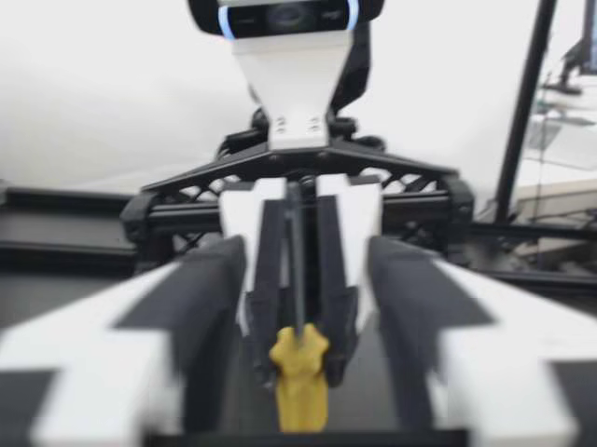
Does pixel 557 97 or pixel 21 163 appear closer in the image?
pixel 21 163

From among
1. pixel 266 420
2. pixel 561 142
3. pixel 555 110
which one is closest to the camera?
pixel 266 420

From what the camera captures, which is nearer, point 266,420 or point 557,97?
point 266,420

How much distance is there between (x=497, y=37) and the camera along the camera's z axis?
2.591ft

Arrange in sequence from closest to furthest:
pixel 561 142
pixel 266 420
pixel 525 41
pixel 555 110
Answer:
1. pixel 266 420
2. pixel 525 41
3. pixel 561 142
4. pixel 555 110

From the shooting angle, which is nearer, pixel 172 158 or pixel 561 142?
pixel 172 158

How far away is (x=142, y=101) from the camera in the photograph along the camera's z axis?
0.861 m

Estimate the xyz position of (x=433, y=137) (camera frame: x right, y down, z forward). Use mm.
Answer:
(170, -122, 872)

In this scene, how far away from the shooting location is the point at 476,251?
78.5cm

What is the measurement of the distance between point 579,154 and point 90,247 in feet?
3.108

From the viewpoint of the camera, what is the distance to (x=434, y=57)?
2.706ft

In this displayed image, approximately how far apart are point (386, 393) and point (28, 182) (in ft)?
2.034

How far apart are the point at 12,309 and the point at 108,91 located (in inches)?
14.94

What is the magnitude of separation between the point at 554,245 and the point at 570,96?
102.2 cm

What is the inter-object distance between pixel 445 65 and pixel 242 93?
298 mm

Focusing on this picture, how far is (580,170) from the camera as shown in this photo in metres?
1.082

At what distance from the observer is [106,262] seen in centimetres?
67.0

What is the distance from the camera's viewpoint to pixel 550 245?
0.822 m

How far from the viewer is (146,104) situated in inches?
34.04

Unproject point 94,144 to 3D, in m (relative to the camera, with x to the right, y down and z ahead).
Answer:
(-0.324, -0.110, 0.866)

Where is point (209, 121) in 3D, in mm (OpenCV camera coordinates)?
(-163, -150, 900)

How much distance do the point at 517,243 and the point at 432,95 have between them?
0.240 m

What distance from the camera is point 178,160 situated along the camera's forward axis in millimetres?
912
